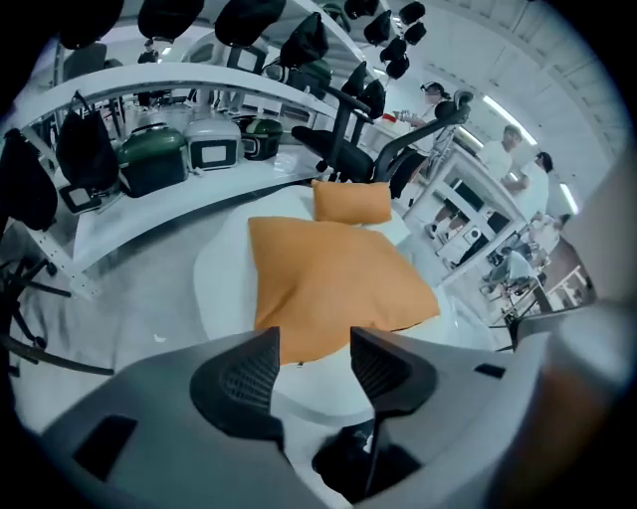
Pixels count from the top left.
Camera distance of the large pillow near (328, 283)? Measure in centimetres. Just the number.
25.8
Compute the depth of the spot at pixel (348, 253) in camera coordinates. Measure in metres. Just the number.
0.303
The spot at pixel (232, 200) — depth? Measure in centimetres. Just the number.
80.6
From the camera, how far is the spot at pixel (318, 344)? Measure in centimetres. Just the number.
21.8
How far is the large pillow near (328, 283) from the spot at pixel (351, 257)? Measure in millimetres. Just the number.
77
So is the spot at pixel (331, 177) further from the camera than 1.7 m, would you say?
No
